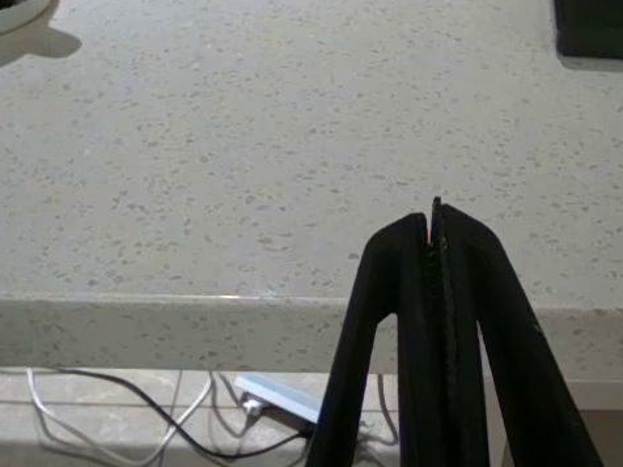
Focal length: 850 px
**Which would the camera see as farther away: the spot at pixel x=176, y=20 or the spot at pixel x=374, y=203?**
The spot at pixel x=176, y=20

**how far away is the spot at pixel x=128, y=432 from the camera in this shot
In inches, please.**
51.5 inches

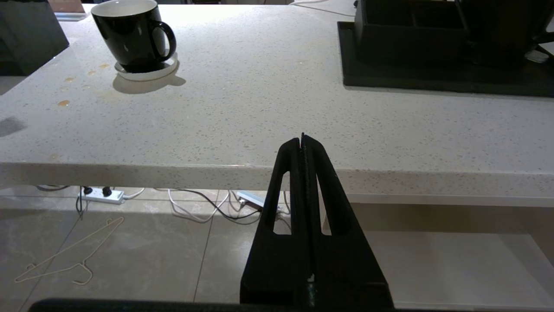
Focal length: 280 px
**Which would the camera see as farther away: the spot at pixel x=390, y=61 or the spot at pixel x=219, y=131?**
The spot at pixel x=390, y=61

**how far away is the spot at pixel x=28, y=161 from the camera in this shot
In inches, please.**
11.6 inches

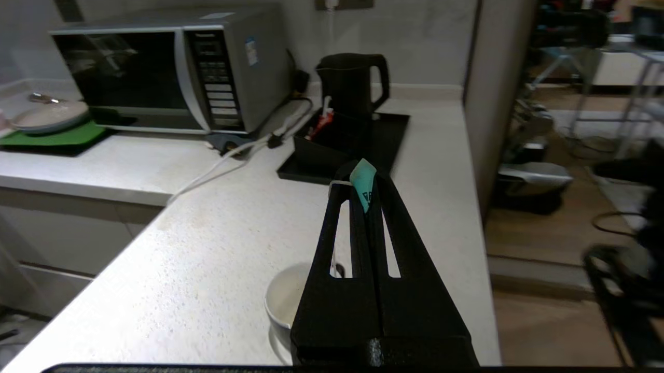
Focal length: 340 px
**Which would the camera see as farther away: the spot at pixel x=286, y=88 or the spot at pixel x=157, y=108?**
The spot at pixel x=286, y=88

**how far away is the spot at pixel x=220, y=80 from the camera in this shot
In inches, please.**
31.0 inches

